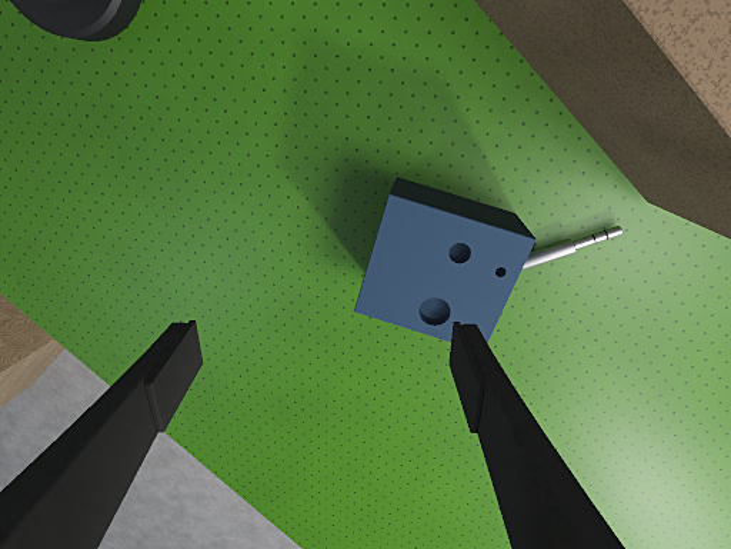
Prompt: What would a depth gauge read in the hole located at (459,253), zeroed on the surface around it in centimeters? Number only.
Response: 0.9

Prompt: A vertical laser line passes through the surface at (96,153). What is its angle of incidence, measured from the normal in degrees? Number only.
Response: 0

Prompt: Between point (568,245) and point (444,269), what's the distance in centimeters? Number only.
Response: 9.5

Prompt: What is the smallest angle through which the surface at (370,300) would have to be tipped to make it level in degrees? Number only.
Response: 0

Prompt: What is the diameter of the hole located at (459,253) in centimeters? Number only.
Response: 1.2

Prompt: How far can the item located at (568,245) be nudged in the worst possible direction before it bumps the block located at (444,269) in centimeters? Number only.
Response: 0.8

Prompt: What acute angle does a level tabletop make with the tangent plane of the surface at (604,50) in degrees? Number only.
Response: 90

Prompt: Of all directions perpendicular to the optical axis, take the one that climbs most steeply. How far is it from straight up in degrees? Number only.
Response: 67

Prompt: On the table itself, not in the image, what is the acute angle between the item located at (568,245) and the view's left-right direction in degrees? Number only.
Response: 24

